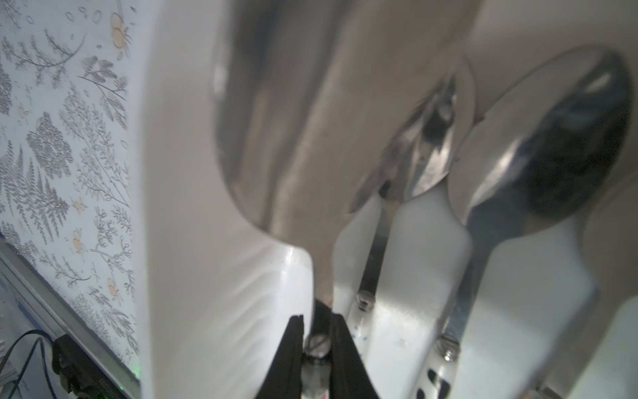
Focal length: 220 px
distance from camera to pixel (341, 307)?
About 113 millimetres
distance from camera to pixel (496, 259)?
About 82 millimetres
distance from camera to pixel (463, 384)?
About 97 millimetres
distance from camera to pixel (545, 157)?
About 67 millimetres
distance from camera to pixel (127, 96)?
About 146 millimetres
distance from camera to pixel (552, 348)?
About 81 millimetres
